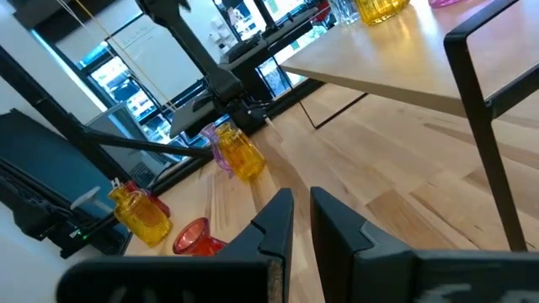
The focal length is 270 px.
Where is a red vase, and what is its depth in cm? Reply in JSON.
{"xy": [195, 243], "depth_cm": 25.3}
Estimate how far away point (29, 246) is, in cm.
189.4
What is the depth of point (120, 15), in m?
3.082
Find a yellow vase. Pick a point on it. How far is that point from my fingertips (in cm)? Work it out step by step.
Where the fingertips would meet: pixel (301, 198), depth ~ 10.9 cm
Yellow vase: pixel (242, 155), depth ~ 52.3 cm
Ahead = object depth - fingertip depth = 52.3 - 10.9 = 41.4 cm
Right of the fingertips ~ -7.4 cm
Down from the fingertips ~ -1.2 cm
Total distance = sqrt(ahead**2 + right**2 + down**2) = sqrt(41.4**2 + (-7.4)**2 + (-1.2)**2) = 42.1 cm
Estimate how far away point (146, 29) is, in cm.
311.1
